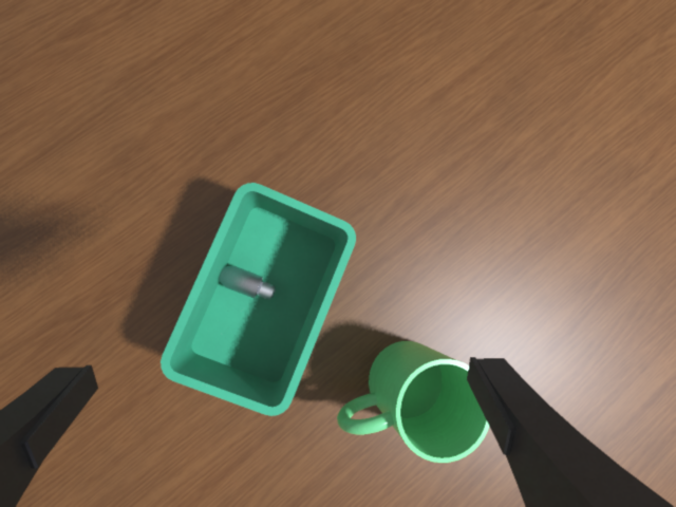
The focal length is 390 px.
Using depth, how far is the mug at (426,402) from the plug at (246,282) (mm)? ~190 millimeters
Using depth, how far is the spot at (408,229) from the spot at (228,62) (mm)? ~218 millimeters
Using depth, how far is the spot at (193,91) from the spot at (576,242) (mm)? ~384 millimeters
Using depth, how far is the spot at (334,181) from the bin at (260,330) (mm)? ~146 millimeters
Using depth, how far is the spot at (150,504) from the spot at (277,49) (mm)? ~398 millimeters
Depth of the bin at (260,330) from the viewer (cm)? 33.2 centimeters.
